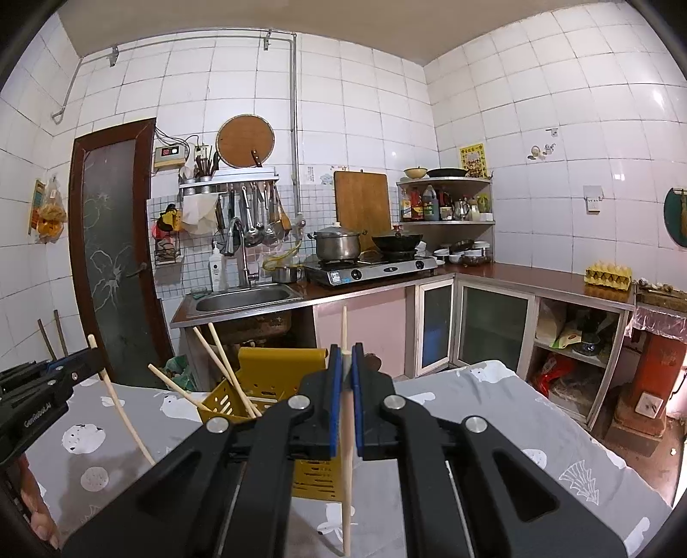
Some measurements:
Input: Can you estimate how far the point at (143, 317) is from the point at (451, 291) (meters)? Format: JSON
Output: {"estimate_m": 1.915}
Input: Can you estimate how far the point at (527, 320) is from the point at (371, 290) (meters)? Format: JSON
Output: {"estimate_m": 0.830}
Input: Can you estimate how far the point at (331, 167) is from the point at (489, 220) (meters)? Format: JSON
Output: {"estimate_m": 1.214}
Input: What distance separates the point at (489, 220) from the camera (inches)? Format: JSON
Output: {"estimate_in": 68.1}
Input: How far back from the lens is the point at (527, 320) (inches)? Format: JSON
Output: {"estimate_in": 43.3}
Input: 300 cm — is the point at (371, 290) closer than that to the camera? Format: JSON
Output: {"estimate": true}
